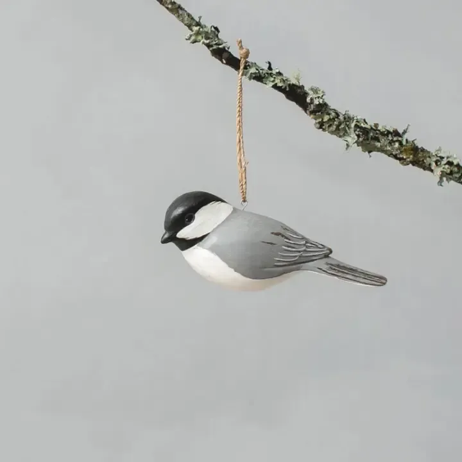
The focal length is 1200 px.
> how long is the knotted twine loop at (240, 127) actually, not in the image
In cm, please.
~9.0 cm.
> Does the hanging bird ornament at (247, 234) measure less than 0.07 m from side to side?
No.
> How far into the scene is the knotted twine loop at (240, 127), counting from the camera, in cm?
~65.2 cm.
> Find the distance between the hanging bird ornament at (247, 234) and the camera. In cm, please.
~61.7 cm.
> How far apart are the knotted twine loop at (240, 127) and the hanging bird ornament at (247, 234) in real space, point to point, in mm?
~68 mm.
